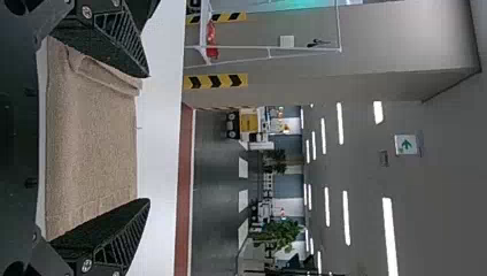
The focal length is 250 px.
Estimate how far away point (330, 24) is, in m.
2.228
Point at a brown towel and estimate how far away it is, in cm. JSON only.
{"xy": [92, 91], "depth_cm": 33.2}
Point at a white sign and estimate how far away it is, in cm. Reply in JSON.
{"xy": [407, 140], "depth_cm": 285.2}
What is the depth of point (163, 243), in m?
0.541
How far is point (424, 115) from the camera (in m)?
2.773
